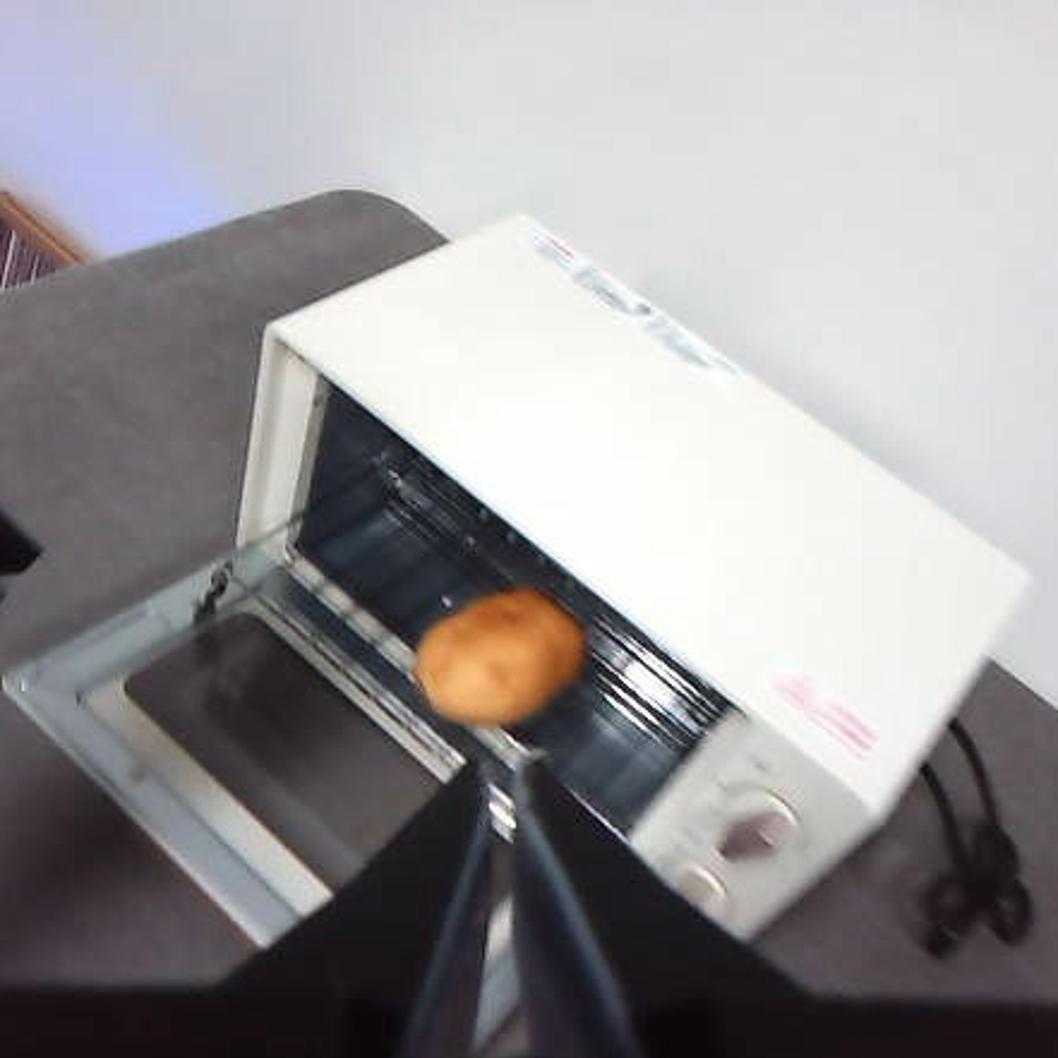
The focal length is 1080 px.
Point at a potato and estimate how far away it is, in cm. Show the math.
Pixel: (502, 656)
Endpoints: (430, 705), (567, 613)
Apparent size = √((567 − 430)² + (705 − 613)²) = 165 px
Actual size ≈ 8.3 cm
Depth = focal length × actual size ÷ apparent size = 1080 × 8.3 ÷ 165 = 54.3 cm
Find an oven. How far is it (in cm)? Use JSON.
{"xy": [689, 529], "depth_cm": 49.8}
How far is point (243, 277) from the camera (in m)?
0.860
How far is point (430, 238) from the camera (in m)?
0.972
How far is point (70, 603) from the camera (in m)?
0.622
